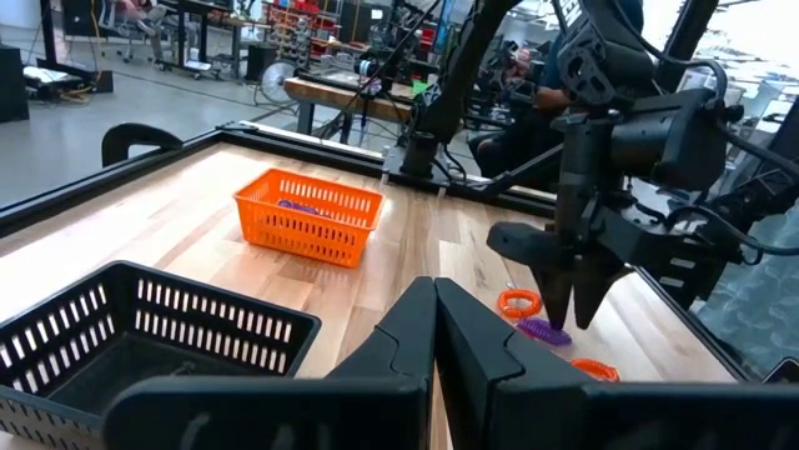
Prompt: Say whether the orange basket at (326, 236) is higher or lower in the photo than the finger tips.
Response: The orange basket at (326, 236) is higher in the photo.

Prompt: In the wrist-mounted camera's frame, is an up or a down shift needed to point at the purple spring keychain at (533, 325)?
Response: Go down.

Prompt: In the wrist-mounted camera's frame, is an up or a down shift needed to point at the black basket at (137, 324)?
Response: Go down.

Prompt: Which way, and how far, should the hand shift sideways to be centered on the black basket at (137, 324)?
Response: That's 204 mm to the left.

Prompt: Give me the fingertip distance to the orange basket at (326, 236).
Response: Around 333 mm to the orange basket at (326, 236).

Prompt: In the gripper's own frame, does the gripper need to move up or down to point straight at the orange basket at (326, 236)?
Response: The gripper should go down.

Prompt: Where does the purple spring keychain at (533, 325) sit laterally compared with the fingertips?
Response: 123 mm to the right, approximately.

